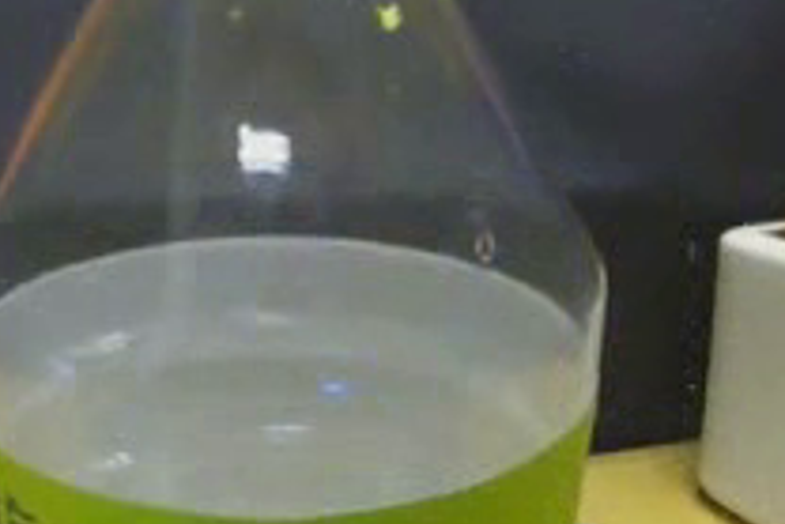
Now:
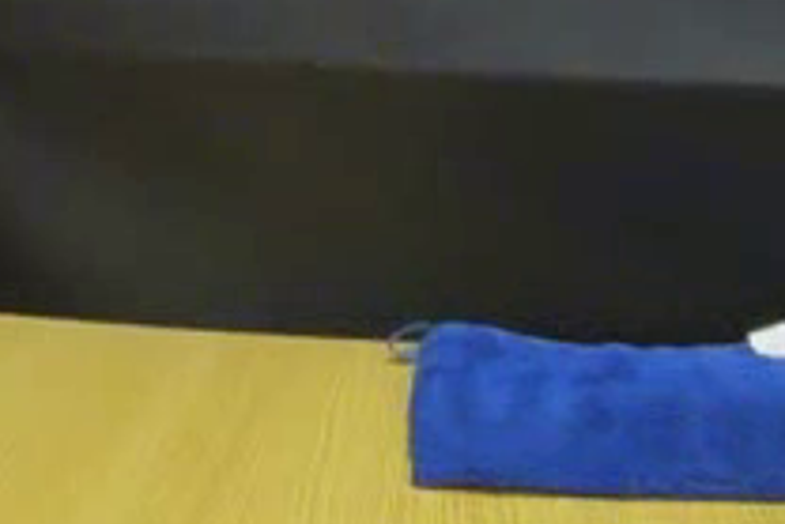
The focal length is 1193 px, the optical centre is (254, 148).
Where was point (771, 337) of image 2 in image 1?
hidden
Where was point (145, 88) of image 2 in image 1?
out of view
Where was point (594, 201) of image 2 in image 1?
hidden
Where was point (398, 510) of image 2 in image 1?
out of view
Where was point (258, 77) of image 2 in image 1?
out of view
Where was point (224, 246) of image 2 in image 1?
out of view
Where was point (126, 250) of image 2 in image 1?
out of view
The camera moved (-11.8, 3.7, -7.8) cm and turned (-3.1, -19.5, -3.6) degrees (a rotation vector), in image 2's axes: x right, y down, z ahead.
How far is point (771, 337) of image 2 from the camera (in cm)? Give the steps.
Match in image 1: hidden, so can't triangulate
Estimated depth ≈ 61.4 cm
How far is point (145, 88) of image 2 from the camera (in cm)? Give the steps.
Match in image 1: out of view, so can't triangulate
Estimated depth ≈ 68.6 cm
